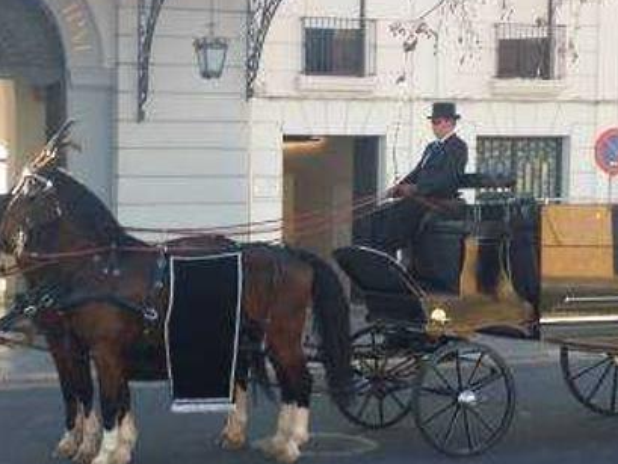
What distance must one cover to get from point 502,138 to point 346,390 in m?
11.2

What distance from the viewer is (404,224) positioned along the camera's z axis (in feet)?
30.2

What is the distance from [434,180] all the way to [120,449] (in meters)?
2.78

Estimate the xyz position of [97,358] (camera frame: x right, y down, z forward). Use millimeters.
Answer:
(-1263, 758, 7950)

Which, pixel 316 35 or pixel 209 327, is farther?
pixel 316 35

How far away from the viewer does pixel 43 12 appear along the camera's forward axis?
53.6 feet

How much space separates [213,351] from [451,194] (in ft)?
6.94

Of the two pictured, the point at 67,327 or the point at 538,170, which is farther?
the point at 538,170

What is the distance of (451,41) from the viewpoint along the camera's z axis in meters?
18.6

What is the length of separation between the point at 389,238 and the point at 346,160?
10.1 meters

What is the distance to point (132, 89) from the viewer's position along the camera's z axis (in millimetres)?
16579

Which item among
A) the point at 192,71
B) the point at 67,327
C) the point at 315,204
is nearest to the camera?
the point at 67,327

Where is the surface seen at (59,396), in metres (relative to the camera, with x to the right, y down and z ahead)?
(-2.10, 1.39, 11.21)

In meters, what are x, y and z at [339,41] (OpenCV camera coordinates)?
(0.41, -2.58, 18.09)

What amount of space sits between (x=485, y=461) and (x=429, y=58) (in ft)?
34.7

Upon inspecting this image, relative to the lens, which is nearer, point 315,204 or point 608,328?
point 608,328

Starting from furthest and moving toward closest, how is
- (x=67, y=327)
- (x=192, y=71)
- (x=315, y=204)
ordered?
1. (x=315, y=204)
2. (x=192, y=71)
3. (x=67, y=327)

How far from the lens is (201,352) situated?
8147 mm

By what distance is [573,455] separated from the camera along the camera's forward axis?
29.4ft

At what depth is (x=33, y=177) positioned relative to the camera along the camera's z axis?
26.3 feet

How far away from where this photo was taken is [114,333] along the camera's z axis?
795cm

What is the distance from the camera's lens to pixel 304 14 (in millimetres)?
17797

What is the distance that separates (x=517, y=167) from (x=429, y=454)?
11.2 m
